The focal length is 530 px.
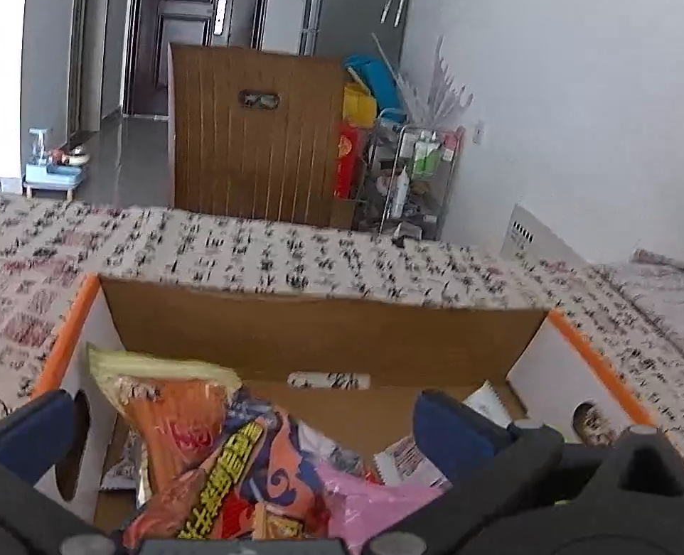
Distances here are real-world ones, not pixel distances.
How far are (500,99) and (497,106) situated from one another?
0.118 ft

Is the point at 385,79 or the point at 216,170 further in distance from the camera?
the point at 385,79

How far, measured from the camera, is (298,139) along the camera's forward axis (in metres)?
1.127

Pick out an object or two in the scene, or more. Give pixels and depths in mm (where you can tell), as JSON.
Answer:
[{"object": "large orange snack bag", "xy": [199, 449]}, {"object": "pink packet", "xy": [370, 506], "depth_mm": 198}]

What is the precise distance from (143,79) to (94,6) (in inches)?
41.91

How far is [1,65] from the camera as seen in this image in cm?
207.0

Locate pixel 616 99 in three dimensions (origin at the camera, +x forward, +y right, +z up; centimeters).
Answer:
(111.7, 68.1, 41.3)

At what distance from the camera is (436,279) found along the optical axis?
0.567 metres

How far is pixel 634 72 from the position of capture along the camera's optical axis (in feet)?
3.410

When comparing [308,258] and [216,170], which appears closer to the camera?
[308,258]

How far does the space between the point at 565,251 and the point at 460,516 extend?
4.508 feet

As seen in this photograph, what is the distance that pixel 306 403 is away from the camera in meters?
0.344

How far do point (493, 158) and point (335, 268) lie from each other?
54.49 inches

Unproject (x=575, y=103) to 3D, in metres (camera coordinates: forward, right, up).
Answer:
(1.290, 0.648, 0.455)

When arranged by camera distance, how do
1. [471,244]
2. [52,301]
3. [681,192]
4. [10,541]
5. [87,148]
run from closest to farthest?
[10,541], [52,301], [681,192], [471,244], [87,148]

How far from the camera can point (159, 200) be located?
264.3cm

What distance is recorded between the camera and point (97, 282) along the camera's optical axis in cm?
29.2

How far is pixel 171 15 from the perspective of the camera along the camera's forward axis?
4017 mm
